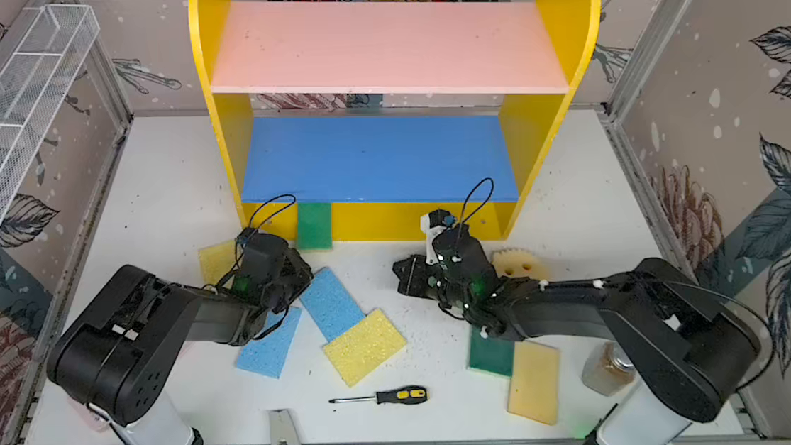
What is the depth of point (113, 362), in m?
0.47
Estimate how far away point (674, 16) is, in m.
1.05
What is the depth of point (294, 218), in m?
1.02
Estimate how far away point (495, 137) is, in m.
1.01
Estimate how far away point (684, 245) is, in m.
1.03
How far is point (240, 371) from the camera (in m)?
0.85
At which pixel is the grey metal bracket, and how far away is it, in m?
(281, 429), 0.778 m
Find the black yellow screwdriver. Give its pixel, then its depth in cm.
(403, 394), 80.8 cm
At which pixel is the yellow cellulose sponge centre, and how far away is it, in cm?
(366, 344), 86.8 cm
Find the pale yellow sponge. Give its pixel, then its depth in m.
(535, 367), 0.843 m
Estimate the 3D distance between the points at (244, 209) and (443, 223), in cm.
35.2
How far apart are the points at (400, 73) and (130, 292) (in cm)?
43.4
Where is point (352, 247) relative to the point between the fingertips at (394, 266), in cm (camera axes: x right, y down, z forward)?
-7.3, -2.6, 4.7
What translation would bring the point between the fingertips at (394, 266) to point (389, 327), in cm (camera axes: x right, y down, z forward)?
-1.3, 9.5, -4.4
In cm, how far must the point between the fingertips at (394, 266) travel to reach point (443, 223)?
14.0
